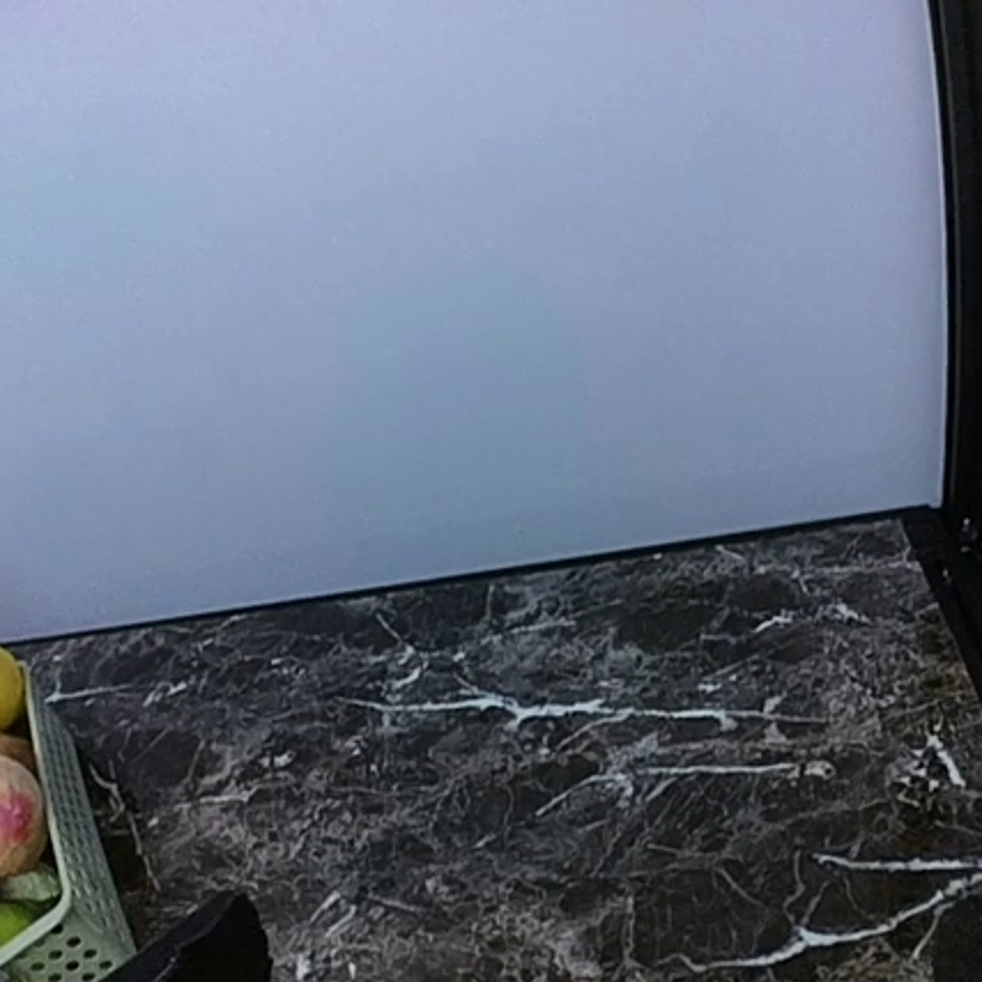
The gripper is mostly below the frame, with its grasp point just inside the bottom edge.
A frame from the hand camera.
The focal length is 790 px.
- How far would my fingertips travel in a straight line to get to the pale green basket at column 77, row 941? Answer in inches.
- That's about 15.9 in.
